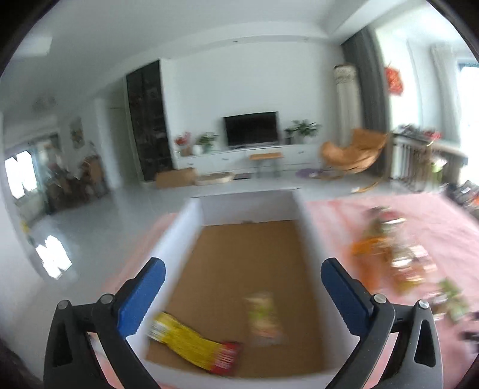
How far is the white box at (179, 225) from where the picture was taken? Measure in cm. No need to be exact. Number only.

42

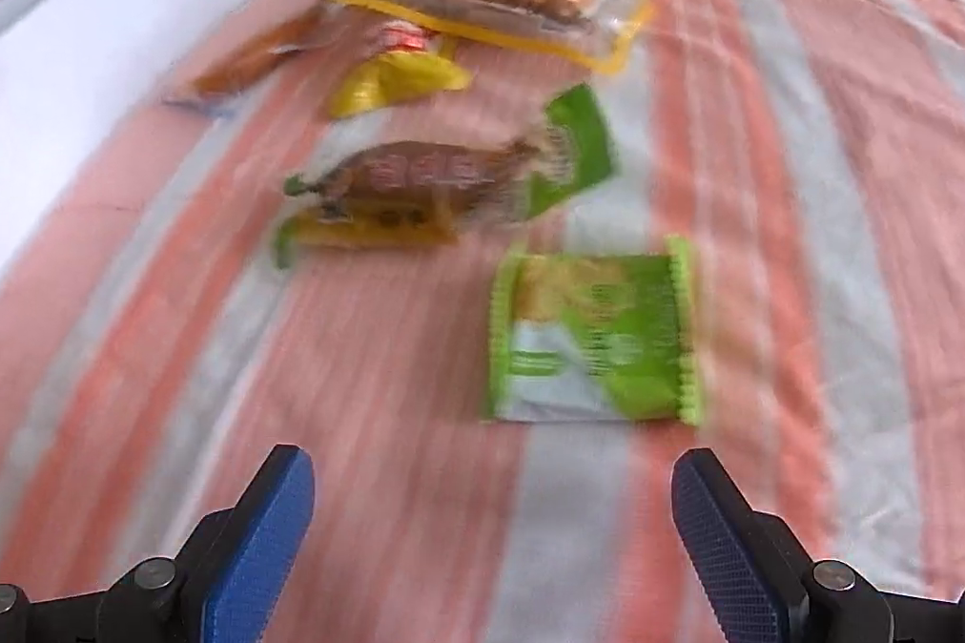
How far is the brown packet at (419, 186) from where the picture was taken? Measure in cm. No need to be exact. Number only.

18

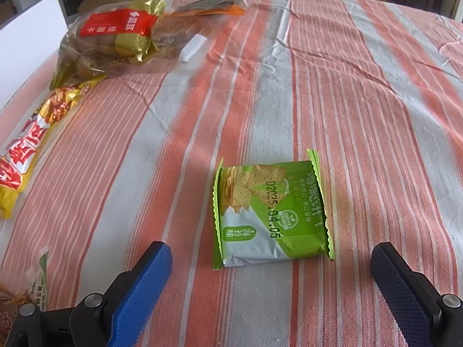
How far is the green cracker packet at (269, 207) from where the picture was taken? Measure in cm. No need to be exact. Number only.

12

